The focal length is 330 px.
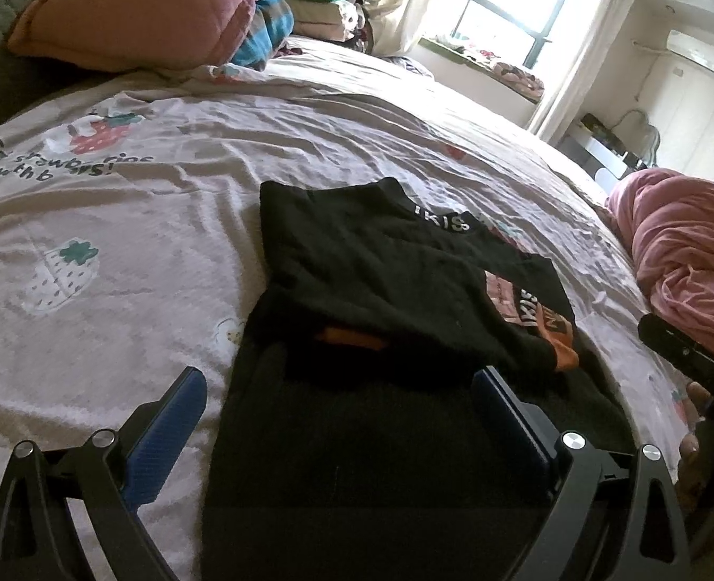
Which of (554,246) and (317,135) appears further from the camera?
(554,246)

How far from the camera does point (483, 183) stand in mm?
540

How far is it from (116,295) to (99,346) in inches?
1.69

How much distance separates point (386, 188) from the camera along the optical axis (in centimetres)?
36.6

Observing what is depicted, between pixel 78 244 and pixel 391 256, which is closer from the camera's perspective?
pixel 78 244

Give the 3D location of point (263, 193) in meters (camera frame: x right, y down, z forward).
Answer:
(-0.087, -0.091, 0.289)

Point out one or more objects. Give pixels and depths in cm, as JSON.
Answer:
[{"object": "shirt", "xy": [391, 284], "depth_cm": 26.7}]

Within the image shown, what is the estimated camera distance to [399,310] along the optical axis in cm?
24.4

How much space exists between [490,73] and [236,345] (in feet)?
10.075

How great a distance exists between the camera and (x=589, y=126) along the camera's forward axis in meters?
2.283

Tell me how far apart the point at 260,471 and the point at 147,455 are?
0.092m

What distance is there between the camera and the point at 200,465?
5.46 inches

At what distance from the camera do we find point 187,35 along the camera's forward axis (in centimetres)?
36.5

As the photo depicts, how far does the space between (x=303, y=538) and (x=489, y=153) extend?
90.5 centimetres

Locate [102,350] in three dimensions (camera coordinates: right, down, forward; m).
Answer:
(-0.155, 0.038, 0.153)

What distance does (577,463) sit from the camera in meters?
0.057

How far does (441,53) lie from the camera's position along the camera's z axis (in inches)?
84.75

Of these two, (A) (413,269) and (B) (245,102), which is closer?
(A) (413,269)
